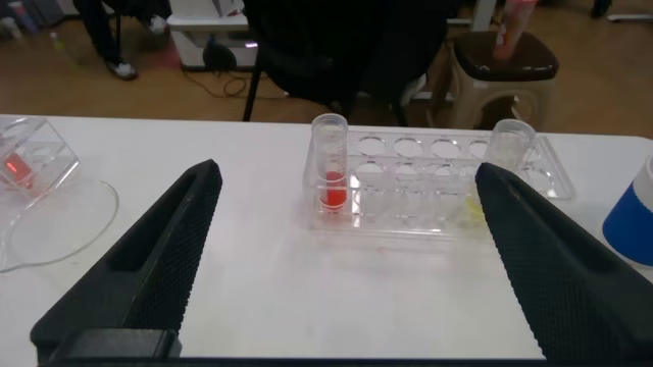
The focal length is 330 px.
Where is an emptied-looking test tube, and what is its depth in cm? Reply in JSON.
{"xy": [330, 122], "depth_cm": 28.3}
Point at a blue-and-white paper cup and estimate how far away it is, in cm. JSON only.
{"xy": [629, 220], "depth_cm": 29.3}
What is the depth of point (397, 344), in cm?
27.3
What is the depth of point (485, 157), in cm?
28.7
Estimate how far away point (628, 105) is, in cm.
163.9
